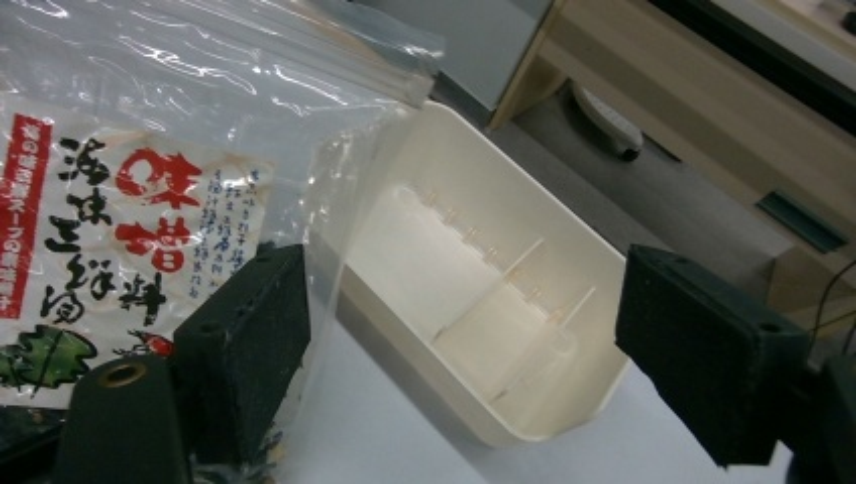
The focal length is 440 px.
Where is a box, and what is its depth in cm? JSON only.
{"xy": [483, 277], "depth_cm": 37.3}
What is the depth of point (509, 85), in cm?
147.2
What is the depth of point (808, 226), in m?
1.138
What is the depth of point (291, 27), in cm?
18.5
